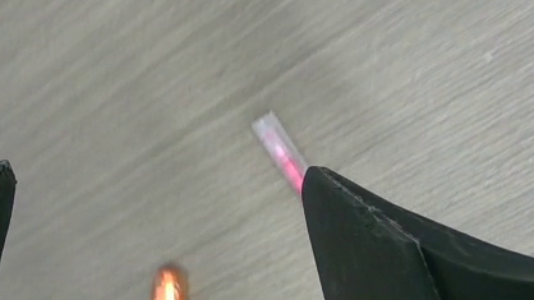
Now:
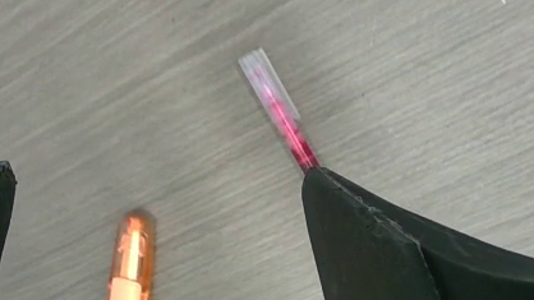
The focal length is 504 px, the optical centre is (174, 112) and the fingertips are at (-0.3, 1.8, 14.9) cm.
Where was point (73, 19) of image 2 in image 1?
[99, 93]
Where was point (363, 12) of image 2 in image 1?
[361, 74]
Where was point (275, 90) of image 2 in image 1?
[287, 149]
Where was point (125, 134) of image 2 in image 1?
[154, 194]
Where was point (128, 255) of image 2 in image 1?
out of view
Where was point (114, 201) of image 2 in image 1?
[148, 255]
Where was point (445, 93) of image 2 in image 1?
[443, 144]
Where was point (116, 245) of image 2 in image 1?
[152, 298]
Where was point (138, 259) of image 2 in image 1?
out of view
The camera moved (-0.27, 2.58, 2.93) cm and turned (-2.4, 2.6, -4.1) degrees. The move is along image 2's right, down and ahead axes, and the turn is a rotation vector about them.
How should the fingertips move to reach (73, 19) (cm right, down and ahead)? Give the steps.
Same point in image 1: (99, 93)
Lens distortion: small
Corrected for the turn = (99, 93) rotated by (2.4, -2.6, 4.1) degrees = (78, 65)
Parallax in y = 65 − 19 = 46 px
Pixels from centre = 65 − 112 = -47 px
Depth = (focal length × move down − pixels from centre × move ahead) / parallax = (504 × 2.58 − (-47) × 2.93) / 46 = (1300.32 − (-137.71)) / 46 = 1438.03 / 46 = 31.3 cm
Right of the camera = (x − centre x) × depth / focal length = (73 − 174) × 31.3 / 504 = -6.3 cm
Down from the camera = (y − centre y) × depth / focal length = (19 − 112) × 31.3 / 504 = -5.8 cm
From the fingertips = (right, down, depth) − fingertips = (-6.3, -5.8, 31.3) − (-0.3, 1.8, 14.9) = (-6.0, -7.6, 16.4) cm
Between the fingers? no
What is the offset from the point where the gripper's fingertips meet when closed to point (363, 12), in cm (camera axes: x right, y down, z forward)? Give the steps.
Same point in image 1: (361, 74)
Lens distortion: small
Corrected for the turn = (361, 74) rotated by (2.4, -2.6, 4.1) degrees = (339, 66)
Parallax in y = 66 − 12 = 54 px
Pixels from centre = 66 − 112 = -46 px
Depth = (focal length × move down − pixels from centre × move ahead) / parallax = (504 × 2.58 − (-46) × 2.93) / 54 = (1300.32 − (-134.78)) / 54 = 1435.1 / 54 = 26.6 cm
Right of the camera = (x − centre x) × depth / focal length = (363 − 174) × 26.6 / 504 = 10.0 cm
Down from the camera = (y − centre y) × depth / focal length = (12 − 112) × 26.6 / 504 = -5.3 cm
From the fingertips = (right, down, depth) − fingertips = (10.0, -5.3, 26.6) − (-0.3, 1.8, 14.9) = (10.3, -7.1, 11.7) cm
Between the fingers? no
